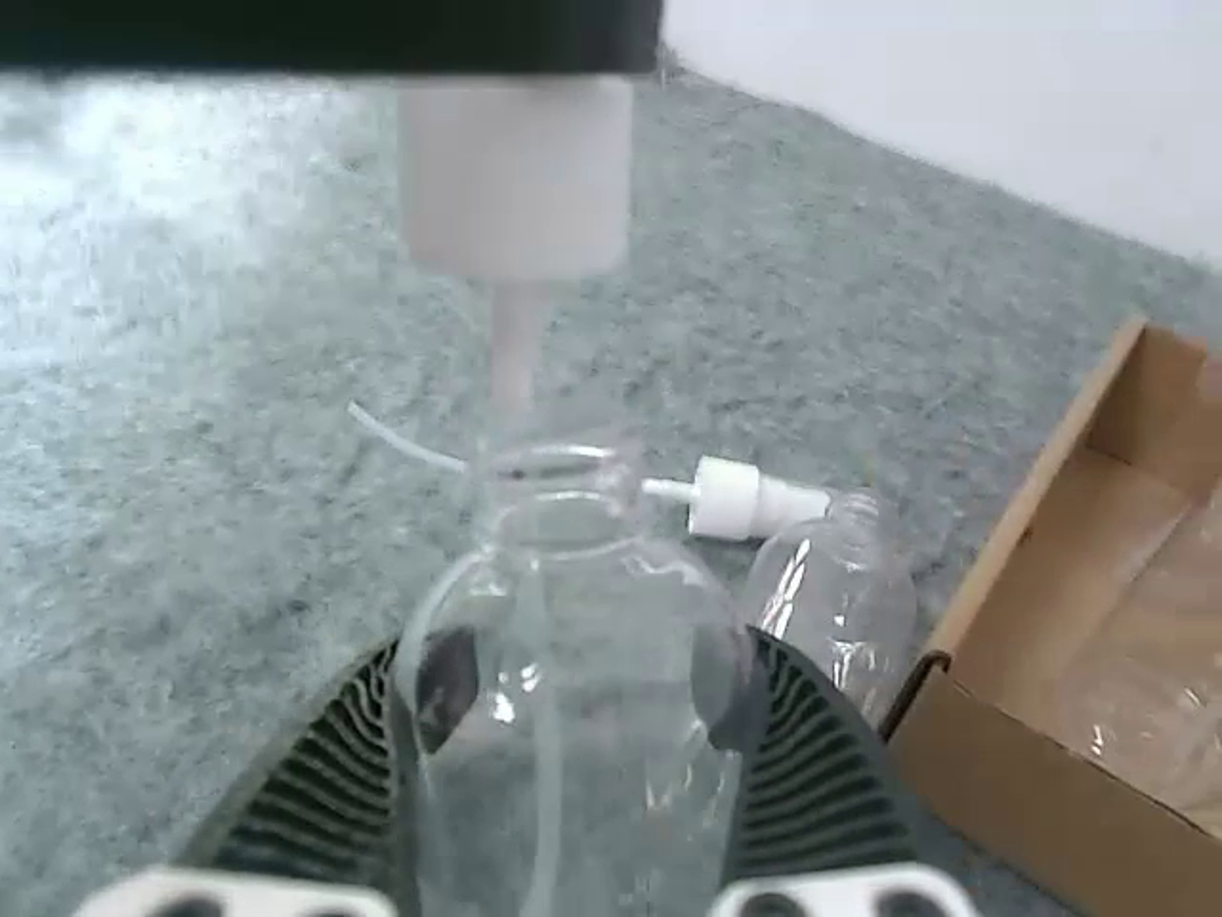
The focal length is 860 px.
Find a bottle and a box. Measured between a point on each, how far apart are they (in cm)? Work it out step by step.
Bottle: at (829, 591), depth ≈ 23.9 cm
Box: at (1127, 469), depth ≈ 27.6 cm
Gap in the image plane ≈ 10.9 cm
Depth gap = 27.6 - 23.9 = 3.7 cm
Straight-line distance = √(gap in the image plane² + depth gap²) = √(10.9² + 3.7²) = 11.5 cm
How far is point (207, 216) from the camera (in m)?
0.36
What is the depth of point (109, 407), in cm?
27.7
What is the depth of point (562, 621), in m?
0.11
